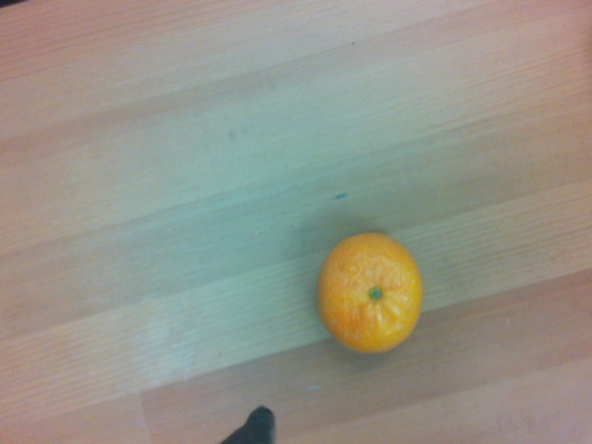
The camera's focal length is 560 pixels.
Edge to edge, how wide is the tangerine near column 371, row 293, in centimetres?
about 4.8 centimetres
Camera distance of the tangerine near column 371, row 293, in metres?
about 0.252 metres
